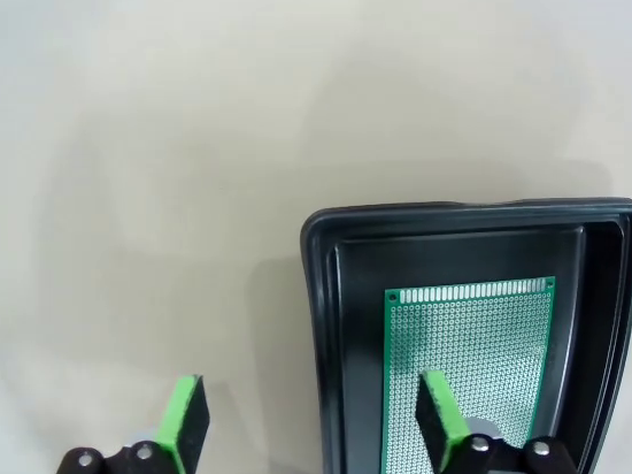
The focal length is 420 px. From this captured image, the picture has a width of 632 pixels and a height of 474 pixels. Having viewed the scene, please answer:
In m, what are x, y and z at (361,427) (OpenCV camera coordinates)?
(0.020, 0.084, 0.170)

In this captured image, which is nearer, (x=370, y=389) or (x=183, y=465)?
(x=183, y=465)

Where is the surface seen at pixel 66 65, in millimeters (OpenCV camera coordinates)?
(-104, -73, 141)

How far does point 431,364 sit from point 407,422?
31 mm

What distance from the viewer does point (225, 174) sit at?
0.498 ft

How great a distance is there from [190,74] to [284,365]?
122 mm

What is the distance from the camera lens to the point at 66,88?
0.142 meters

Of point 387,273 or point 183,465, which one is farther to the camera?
point 387,273

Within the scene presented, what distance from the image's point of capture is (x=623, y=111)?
15.4 cm

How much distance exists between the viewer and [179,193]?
15.2 centimetres

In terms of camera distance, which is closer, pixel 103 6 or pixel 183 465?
pixel 183 465

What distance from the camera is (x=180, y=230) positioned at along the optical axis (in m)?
0.154

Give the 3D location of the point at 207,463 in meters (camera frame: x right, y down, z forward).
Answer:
(-0.052, 0.107, 0.171)

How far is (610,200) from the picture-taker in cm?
13.2

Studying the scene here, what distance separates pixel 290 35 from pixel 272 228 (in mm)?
75

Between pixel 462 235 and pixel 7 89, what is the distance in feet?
0.683

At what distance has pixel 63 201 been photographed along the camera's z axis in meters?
0.150

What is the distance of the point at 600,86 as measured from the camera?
152 mm

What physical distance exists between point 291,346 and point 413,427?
2.75 inches

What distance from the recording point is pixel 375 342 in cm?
16.3

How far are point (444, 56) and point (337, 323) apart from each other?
11.4 centimetres
